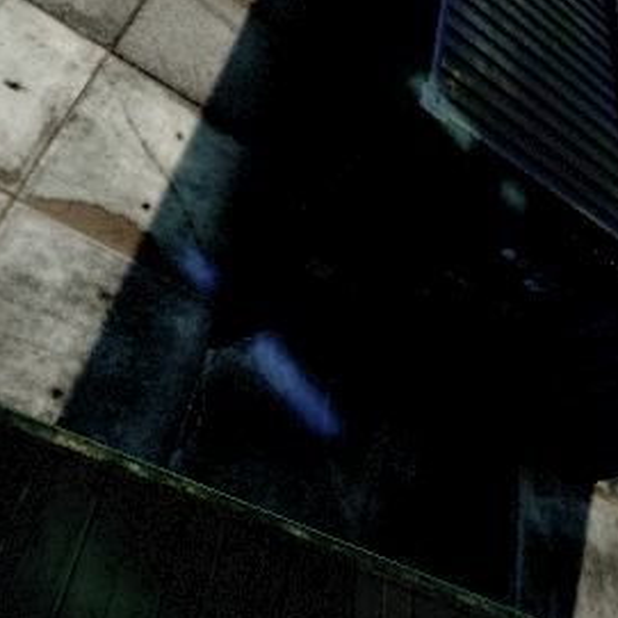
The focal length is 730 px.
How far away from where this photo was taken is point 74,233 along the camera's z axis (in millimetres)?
6491

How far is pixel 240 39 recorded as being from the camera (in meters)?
8.65

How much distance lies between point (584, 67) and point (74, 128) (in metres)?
5.04

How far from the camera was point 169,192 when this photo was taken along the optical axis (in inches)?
284

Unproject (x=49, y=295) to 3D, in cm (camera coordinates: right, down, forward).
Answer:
(-208, -15, 616)

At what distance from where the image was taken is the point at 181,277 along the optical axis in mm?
6903

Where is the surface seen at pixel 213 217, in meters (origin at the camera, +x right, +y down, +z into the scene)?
(-0.94, -0.95, 7.37)

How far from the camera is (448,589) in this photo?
8.94 feet

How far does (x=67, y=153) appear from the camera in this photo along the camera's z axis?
676 cm

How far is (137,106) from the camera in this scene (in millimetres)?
7411

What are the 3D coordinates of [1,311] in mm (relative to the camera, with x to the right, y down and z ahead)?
(-2340, -22, 5910)

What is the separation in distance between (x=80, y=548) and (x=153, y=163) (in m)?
5.63

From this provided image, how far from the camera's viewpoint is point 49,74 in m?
6.98

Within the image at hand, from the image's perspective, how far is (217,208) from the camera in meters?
7.45
